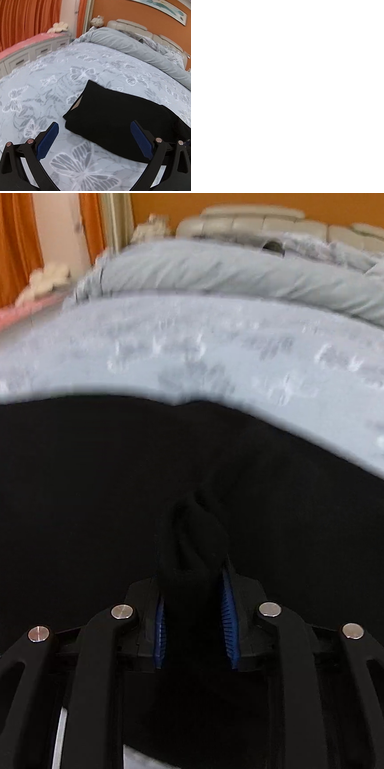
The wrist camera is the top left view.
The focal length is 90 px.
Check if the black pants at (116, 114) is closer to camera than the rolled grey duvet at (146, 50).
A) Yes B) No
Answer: A)
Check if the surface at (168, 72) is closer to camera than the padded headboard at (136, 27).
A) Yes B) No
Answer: A)
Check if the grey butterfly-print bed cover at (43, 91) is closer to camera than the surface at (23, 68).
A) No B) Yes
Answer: B)
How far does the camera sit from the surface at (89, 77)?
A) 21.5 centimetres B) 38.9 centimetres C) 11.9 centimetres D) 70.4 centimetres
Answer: B)
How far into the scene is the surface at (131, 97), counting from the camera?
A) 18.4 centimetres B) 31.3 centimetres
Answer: B)
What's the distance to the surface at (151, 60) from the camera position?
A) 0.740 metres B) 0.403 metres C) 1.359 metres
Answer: A)
